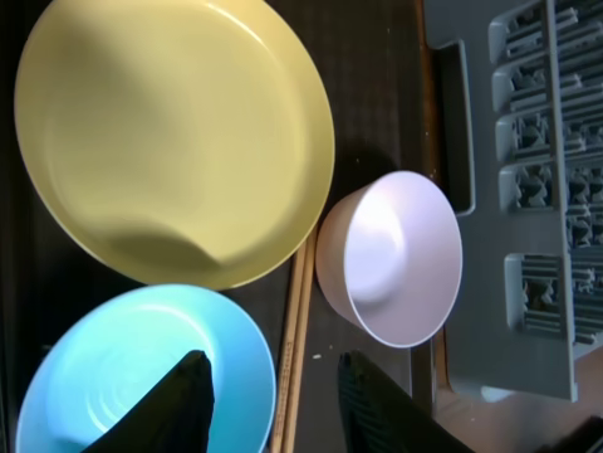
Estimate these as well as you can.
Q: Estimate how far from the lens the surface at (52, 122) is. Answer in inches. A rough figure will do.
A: Somewhere near 8 inches.
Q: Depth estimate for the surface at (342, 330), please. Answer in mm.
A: Close to 309 millimeters.
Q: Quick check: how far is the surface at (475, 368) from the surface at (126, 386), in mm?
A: 286 millimeters or so.
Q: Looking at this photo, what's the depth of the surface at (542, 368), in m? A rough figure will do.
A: Approximately 0.32 meters.
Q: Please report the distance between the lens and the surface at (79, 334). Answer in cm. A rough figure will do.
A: The depth is 18 centimeters.
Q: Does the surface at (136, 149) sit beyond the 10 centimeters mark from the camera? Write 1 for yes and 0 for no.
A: 1
